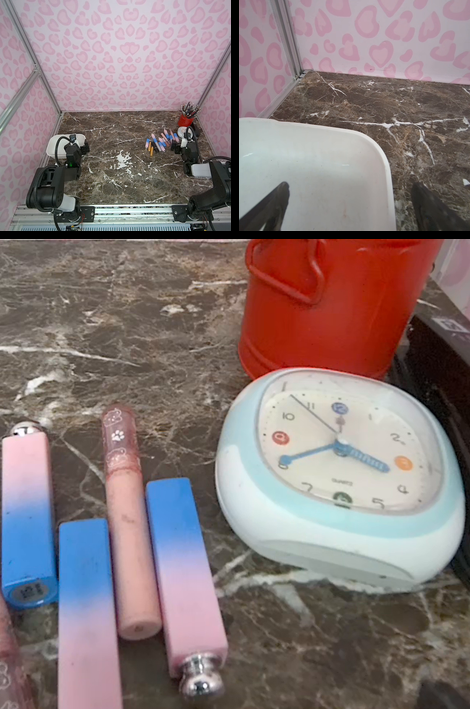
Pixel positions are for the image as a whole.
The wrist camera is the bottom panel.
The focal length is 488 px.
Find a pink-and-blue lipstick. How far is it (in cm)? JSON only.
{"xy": [86, 627], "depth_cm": 16.8}
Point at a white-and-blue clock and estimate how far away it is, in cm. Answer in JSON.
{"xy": [340, 477], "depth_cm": 19.8}
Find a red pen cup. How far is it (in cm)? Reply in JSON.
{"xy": [338, 283], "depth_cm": 22.5}
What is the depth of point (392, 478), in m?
0.199
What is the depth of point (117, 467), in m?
0.222
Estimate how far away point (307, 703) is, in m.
0.172
